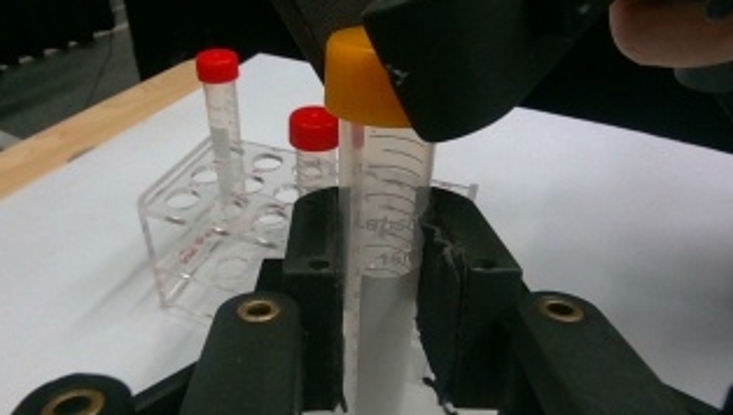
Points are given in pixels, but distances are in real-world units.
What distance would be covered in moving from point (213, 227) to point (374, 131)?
0.177 metres

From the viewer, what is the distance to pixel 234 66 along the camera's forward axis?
0.250 meters

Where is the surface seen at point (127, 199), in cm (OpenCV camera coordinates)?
(-17.4, -0.6, 35.8)

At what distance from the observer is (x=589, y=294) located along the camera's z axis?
0.311 metres

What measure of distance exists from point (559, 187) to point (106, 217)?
0.336 meters

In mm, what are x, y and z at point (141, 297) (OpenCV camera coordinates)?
(-130, 52, 283)

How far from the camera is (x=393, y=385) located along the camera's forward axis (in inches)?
4.00

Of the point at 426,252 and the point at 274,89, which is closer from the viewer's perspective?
the point at 426,252

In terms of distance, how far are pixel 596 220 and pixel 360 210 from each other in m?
0.336

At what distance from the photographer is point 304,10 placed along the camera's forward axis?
0.081m

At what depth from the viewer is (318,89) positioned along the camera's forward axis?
527 millimetres

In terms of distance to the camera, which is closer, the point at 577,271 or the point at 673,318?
the point at 673,318

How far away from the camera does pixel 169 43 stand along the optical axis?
142.1 cm

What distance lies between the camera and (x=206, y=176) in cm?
26.8

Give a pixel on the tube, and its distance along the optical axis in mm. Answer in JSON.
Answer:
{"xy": [386, 273], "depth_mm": 87}

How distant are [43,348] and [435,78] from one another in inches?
10.62

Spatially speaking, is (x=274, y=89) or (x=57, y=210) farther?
(x=274, y=89)

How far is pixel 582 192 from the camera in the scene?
0.402 metres
